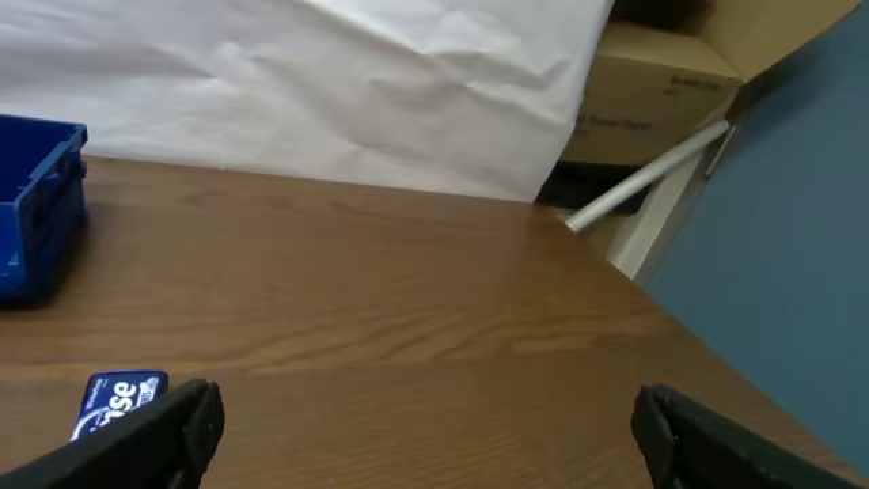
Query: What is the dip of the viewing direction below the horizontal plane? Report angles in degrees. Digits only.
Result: 27
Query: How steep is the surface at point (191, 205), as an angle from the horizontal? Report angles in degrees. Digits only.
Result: 0
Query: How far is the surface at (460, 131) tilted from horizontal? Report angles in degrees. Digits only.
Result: 88
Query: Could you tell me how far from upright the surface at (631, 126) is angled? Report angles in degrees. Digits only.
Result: 14
